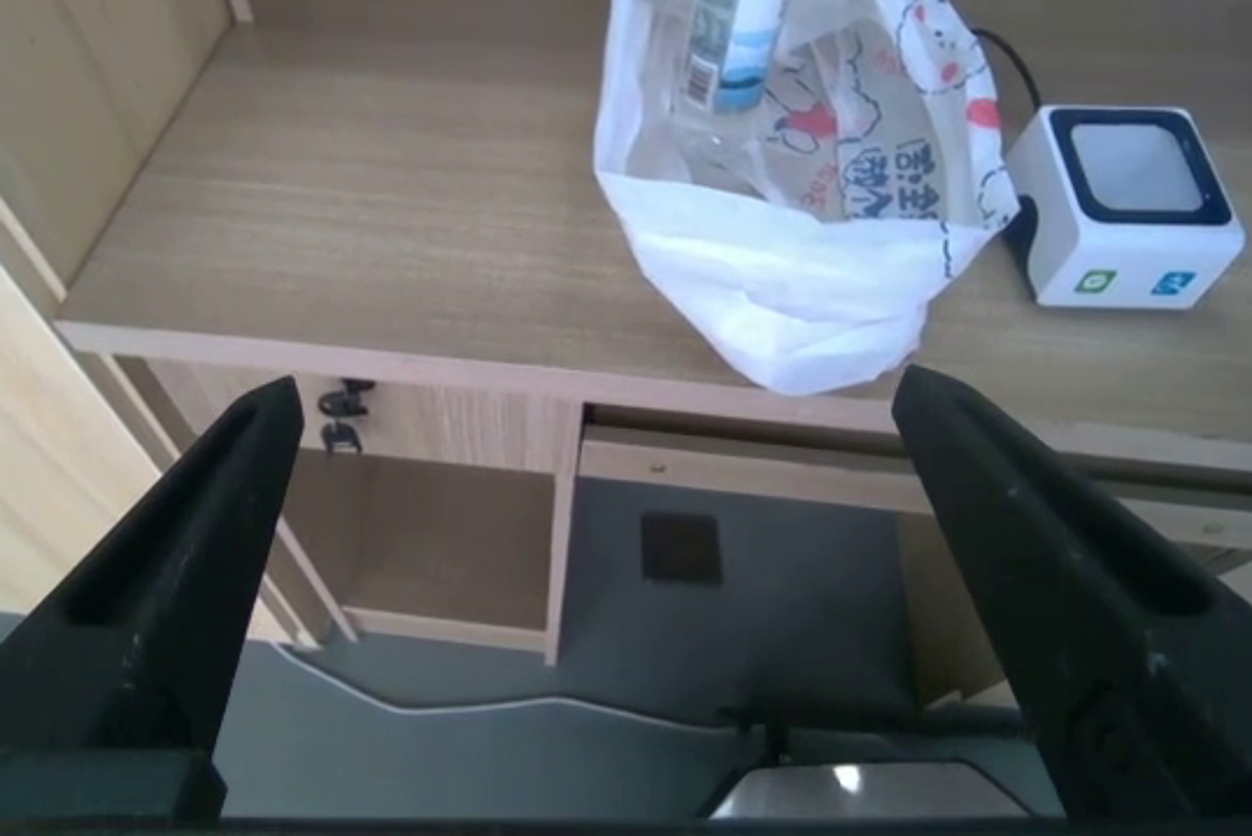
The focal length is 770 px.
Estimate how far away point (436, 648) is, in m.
1.063
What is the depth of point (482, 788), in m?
0.968
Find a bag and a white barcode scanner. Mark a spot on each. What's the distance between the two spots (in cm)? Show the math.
Bag: at (799, 264), depth ~ 38.6 cm
White barcode scanner: at (1125, 238), depth ~ 42.4 cm
Gap in the image plane ~ 19.7 cm
Depth gap = 42.4 - 38.6 = 3.8 cm
Distance = sqrt(gap in the image plane**2 + depth gap**2) = sqrt(19.7**2 + 3.8**2) = 20.1 cm
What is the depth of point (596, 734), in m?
1.002
